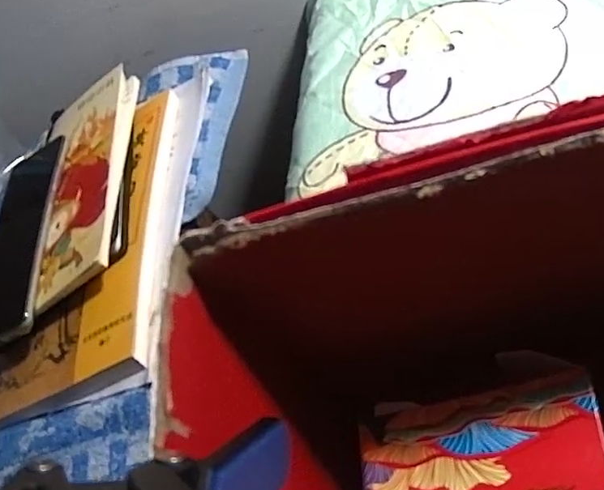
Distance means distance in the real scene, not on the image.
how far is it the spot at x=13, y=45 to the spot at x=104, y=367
approximately 43.0 centimetres
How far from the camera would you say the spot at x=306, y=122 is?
approximately 38.8 centimetres
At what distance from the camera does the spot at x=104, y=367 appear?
approximately 33.9 centimetres
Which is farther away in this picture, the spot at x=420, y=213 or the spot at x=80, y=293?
the spot at x=80, y=293
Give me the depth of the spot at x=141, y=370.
approximately 33.6 centimetres
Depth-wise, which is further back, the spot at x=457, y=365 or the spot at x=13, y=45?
the spot at x=13, y=45
